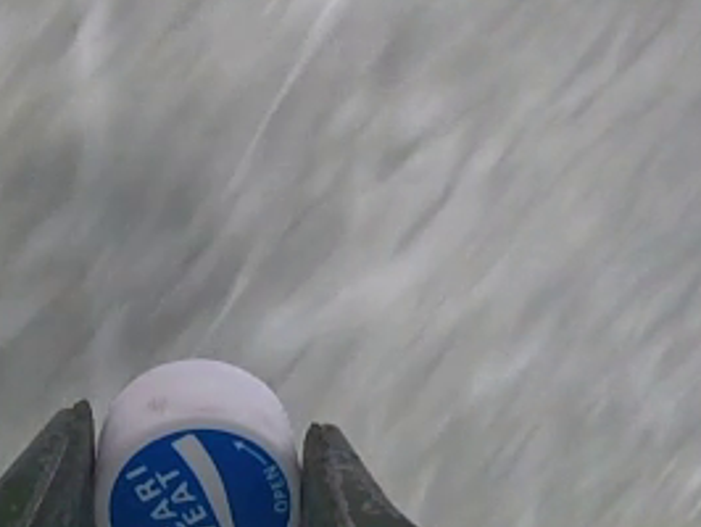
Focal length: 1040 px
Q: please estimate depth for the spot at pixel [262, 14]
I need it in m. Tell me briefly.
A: Somewhere near 0.261 metres.
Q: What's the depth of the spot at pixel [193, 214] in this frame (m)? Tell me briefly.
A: Depth: 0.253 metres.
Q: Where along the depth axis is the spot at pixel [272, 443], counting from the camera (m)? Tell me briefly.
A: It's roughly 0.132 metres from the lens.
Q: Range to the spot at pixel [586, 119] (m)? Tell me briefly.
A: The depth is 0.318 metres.
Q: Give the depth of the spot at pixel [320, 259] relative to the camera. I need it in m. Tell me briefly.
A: I'd say 0.272 metres.
